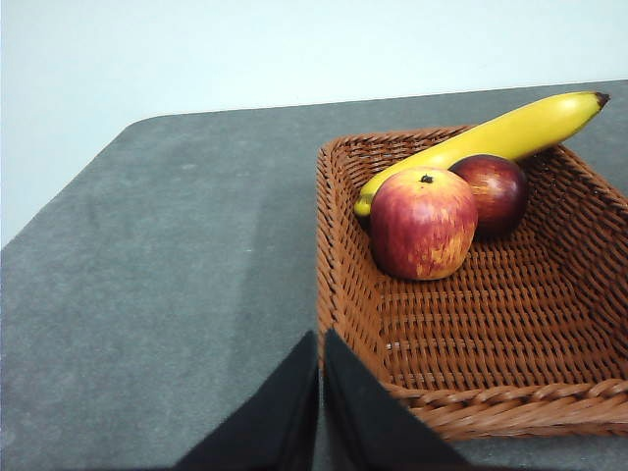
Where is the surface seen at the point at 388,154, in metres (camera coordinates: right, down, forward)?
(0.061, -0.075, 0.409)

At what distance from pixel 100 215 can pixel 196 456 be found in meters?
0.419

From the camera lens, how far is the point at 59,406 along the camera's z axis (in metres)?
0.250

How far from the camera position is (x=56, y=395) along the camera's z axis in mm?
257

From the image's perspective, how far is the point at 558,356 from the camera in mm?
248

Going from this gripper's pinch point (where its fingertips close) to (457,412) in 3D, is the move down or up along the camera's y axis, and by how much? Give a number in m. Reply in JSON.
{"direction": "down", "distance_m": 0.038}

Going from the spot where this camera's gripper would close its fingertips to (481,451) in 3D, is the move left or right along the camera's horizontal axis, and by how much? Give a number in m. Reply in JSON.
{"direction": "right", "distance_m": 0.075}

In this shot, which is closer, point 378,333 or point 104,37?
point 378,333

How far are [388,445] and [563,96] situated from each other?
1.125 feet

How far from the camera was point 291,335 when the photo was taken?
11.22 inches

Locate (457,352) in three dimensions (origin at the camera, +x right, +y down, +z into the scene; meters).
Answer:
(0.078, 0.067, 0.258)

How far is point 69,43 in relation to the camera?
64.4 cm

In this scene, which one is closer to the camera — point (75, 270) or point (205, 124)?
point (75, 270)

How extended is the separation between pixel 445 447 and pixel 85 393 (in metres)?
0.249

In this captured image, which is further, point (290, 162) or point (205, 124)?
point (205, 124)

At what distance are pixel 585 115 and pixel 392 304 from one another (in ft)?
0.658

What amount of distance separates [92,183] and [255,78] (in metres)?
0.295

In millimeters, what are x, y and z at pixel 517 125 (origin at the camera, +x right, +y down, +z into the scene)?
(150, -85, 344)

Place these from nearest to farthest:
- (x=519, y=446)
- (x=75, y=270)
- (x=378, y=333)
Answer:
(x=519, y=446) → (x=378, y=333) → (x=75, y=270)

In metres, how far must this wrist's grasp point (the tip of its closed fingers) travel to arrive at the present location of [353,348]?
0.095

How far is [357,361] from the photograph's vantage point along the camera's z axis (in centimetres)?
10.2

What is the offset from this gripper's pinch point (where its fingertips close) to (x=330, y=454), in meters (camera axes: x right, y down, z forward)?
(0.003, 0.077, 0.094)

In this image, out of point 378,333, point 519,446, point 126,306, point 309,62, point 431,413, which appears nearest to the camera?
point 431,413

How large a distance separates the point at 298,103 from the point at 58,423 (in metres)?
0.562

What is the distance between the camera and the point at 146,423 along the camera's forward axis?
0.782ft

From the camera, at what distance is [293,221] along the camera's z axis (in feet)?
1.326

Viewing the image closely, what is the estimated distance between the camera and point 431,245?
0.276 m
